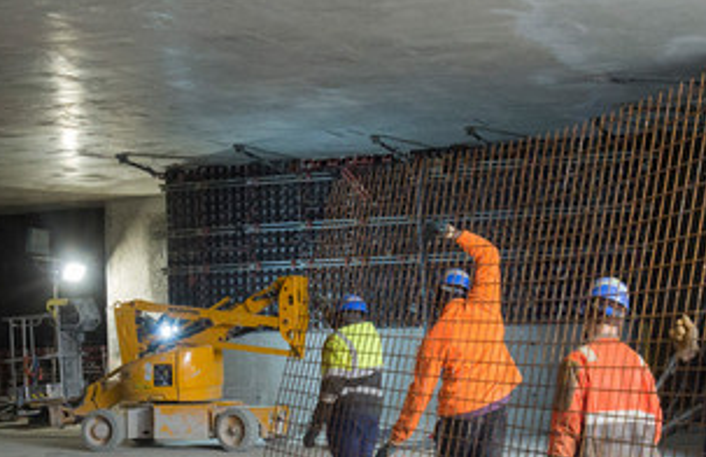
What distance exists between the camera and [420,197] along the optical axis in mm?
15240

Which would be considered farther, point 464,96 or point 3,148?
point 3,148

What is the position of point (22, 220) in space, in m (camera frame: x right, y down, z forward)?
(-7.35, -0.16, 24.59)

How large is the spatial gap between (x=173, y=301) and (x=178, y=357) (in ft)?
9.54

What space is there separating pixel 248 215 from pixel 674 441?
7.19 metres

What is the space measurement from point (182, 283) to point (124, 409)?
302 cm

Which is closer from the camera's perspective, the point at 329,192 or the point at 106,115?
the point at 106,115

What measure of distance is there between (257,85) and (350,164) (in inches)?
183

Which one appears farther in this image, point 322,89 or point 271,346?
point 271,346

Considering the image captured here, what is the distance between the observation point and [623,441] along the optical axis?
191 inches

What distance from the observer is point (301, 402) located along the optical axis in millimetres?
15994

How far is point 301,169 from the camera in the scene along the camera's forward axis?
56.4 ft

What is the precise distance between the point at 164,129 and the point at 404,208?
12.0ft

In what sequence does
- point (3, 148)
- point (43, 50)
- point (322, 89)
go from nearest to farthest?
point (43, 50)
point (322, 89)
point (3, 148)

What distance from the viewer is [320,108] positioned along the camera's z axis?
13.9 meters

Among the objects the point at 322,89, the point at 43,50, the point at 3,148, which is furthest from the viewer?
the point at 3,148

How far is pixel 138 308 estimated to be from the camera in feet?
49.1

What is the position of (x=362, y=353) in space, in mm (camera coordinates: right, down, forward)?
(62, 848, 7441)

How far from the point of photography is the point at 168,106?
44.6 feet

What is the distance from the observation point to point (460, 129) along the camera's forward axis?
15.5 meters

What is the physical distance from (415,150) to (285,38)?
21.6 feet

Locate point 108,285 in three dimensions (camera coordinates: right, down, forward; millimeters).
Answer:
(-4677, 1102, 21076)

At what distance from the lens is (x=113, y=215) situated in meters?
21.6
